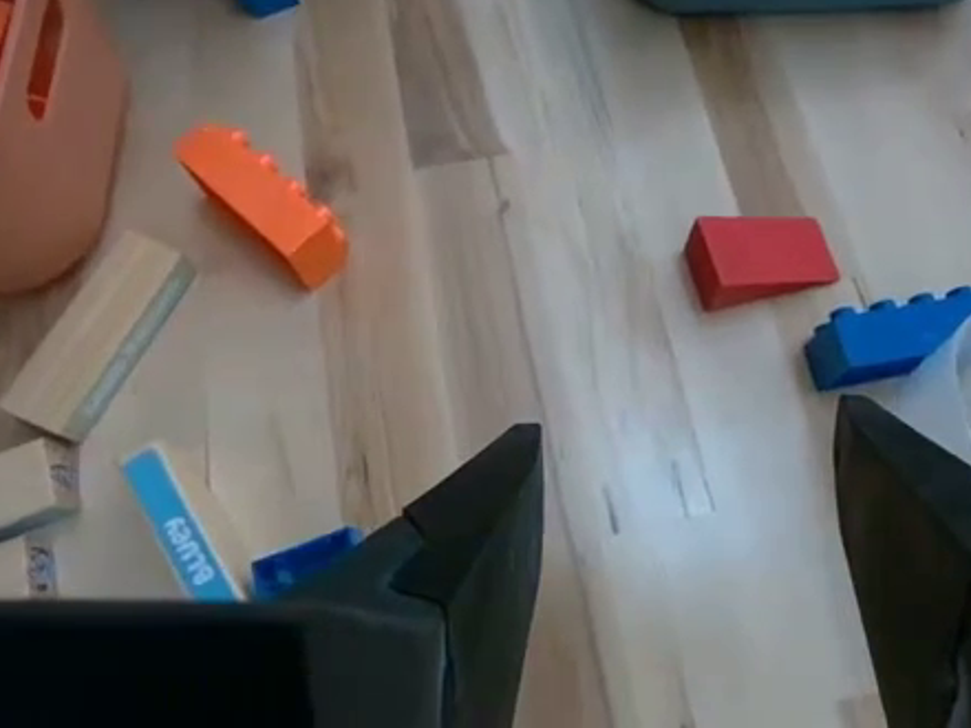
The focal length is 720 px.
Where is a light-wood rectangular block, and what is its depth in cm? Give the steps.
Pixel: (89, 351)
Opposite edges: (37, 427), (163, 246)
Size in pixels = √((163 − 37)² + (427 − 246)²) = 221 px
Actual size ≈ 7.5 cm
Distance from the camera = focal length × actual size ÷ size in pixels = 720 × 7.5 ÷ 221 = 24.4 cm
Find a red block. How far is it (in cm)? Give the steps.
Pixel: (758, 257)
Opposite edges: (751, 219), (769, 297)
Size in pixels = √((769 − 751)² + (297 − 219)²) = 80 px
Actual size ≈ 3.2 cm
Distance from the camera = focal length × actual size ÷ size in pixels = 720 × 3.2 ÷ 80 = 28.8 cm
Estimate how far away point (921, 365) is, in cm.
25.8
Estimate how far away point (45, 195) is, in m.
0.246
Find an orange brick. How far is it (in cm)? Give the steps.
Pixel: (237, 175)
Opposite edges: (192, 131), (339, 268)
Size in pixels = √((339 − 192)² + (268 − 131)²) = 201 px
Actual size ≈ 7.2 cm
Distance from the camera = focal length × actual size ÷ size in pixels = 720 × 7.2 ÷ 201 = 25.8 cm
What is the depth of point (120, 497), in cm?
24.9
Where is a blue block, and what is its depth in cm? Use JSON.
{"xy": [870, 345], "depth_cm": 25.3}
